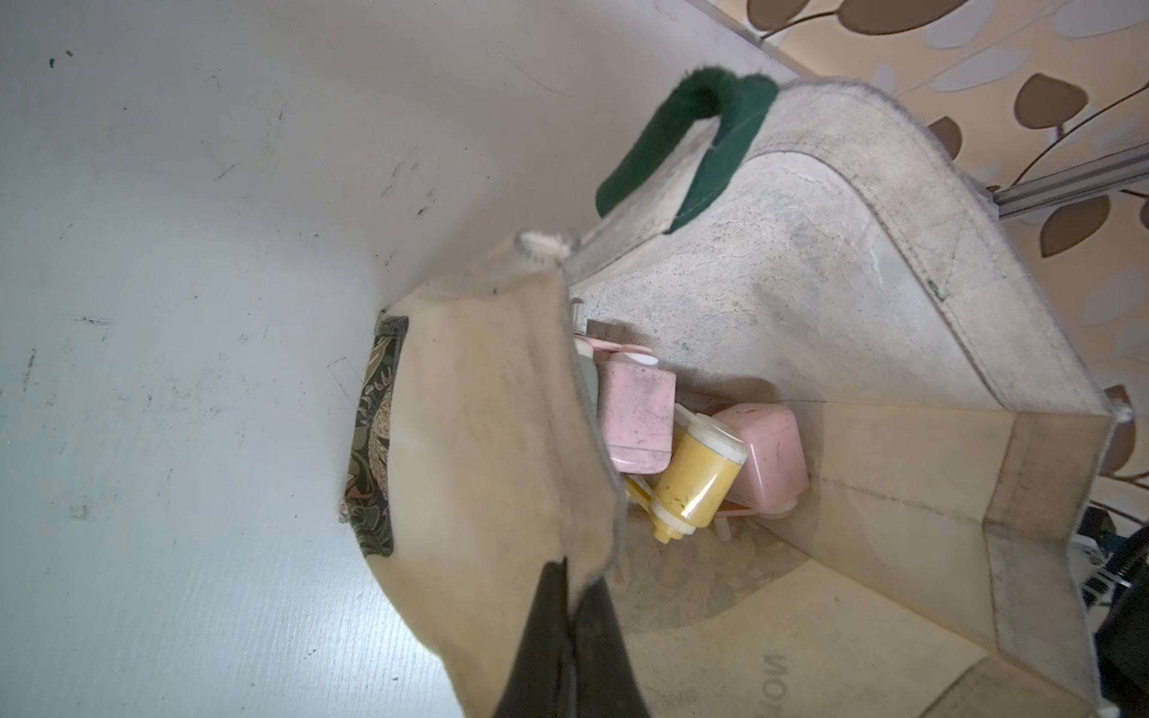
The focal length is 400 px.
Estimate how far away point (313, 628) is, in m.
0.245
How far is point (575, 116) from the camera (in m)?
0.336
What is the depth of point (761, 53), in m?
0.428
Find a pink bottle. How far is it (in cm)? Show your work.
Location: (768, 487)
Edges: (754, 404), (772, 517)
Size in the image = sqrt((772 - 754)^2 + (517 - 404)^2) = 114 px
True size: about 8.2 cm
Depth = focal length * true size / size in the image = 400 * 8.2 / 114 = 28.8 cm
